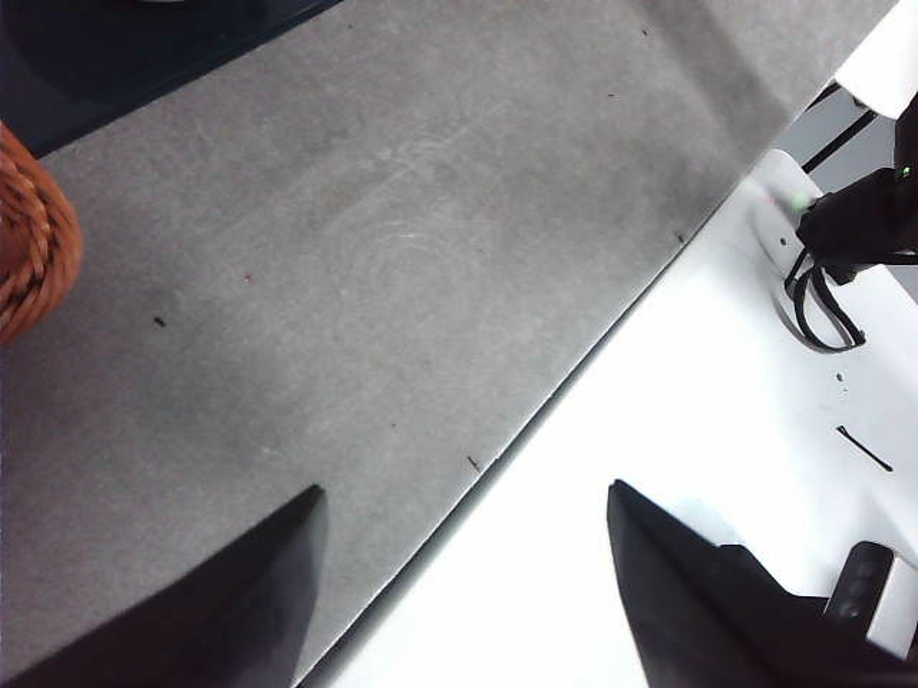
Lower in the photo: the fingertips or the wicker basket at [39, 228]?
the fingertips
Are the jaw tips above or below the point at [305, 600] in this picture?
above
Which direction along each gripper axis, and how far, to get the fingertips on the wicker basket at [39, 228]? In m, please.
0.142 m to the left, 0.032 m up and 0.109 m forward
